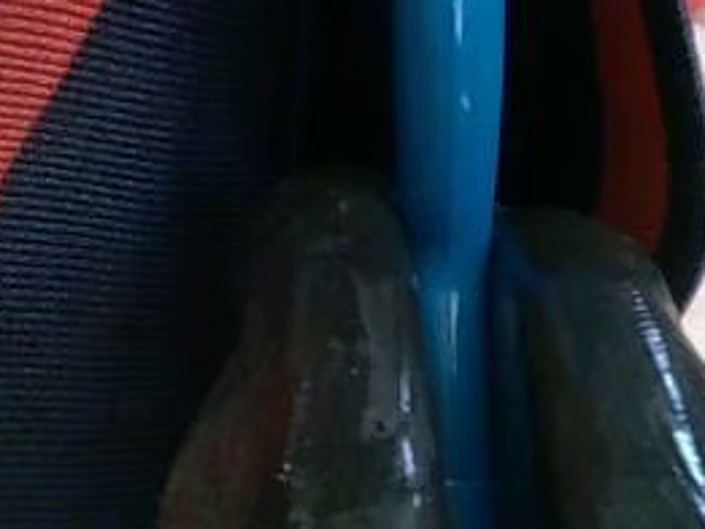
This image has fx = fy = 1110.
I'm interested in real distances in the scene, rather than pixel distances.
The segment joining the spot at pixel column 55, row 209 and the spot at pixel column 322, row 333 has a length of 34 mm.
Between the spot at pixel column 703, row 403 and the spot at pixel column 55, row 209, the one that lies farther from the camera is the spot at pixel column 55, row 209.
The distance between the camera and the spot at pixel column 158, row 287 comes out to 103 mm.
The spot at pixel column 322, row 333 and the spot at pixel column 174, row 209 differ in depth, and the closer of them is the spot at pixel column 322, row 333.
A straight line from the spot at pixel column 233, row 98 to the spot at pixel column 158, row 287 would be 19 mm long.
The distance between the lens and the spot at pixel column 641, row 203 is 102 mm.
